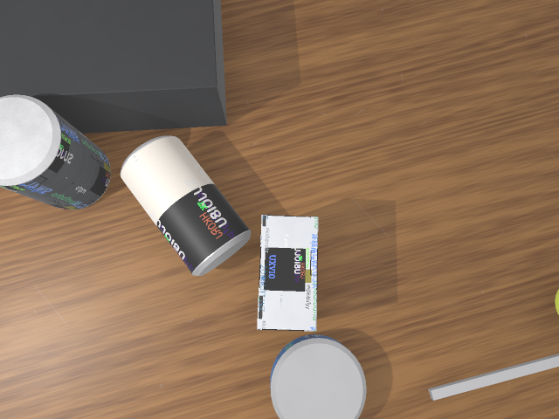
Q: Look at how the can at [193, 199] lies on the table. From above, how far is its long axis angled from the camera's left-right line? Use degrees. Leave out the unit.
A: 52
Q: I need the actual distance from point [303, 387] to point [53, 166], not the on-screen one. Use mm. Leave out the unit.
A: 275
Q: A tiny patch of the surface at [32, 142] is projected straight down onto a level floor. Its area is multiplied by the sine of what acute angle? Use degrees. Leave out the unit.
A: 90
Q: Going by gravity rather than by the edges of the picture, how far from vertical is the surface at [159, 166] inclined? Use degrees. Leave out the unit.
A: 85
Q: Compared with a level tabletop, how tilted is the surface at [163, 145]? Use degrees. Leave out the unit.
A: 32
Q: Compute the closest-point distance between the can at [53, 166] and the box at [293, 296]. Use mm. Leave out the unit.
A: 164
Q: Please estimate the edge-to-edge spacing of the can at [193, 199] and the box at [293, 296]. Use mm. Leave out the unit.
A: 11
